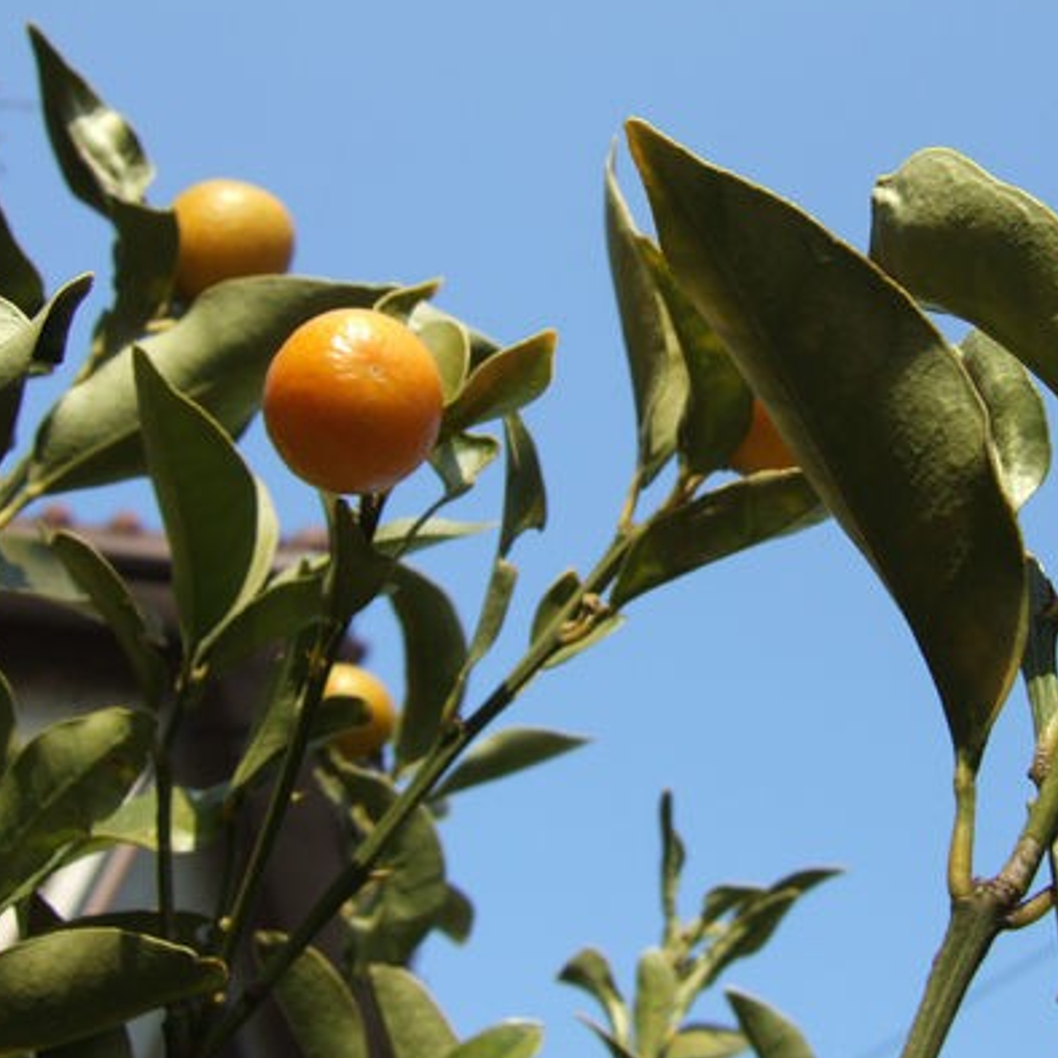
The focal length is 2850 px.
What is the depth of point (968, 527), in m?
0.246
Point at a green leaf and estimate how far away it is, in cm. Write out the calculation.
Pixel: (860, 417)
Endpoints: (635, 122), (1016, 664)
Size in the image = √((1016 - 635)² + (664 - 122)²) = 663 px
Real size ≈ 5.7 cm
Distance = focal length × real size / size in the image = 2850 × 5.7 / 663 = 24.5 cm
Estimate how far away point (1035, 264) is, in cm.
25.8
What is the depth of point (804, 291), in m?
0.242
